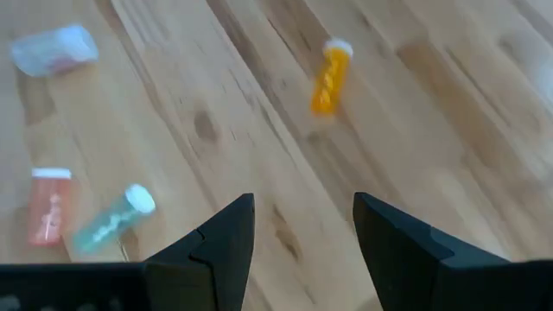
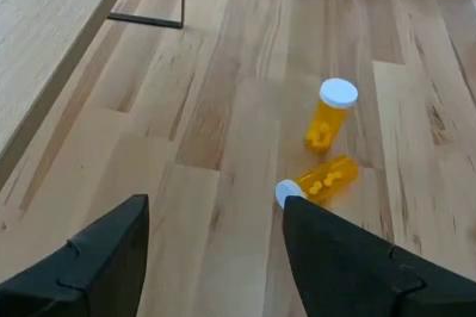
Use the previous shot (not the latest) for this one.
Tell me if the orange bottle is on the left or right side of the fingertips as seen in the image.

left

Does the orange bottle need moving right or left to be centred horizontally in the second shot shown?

left

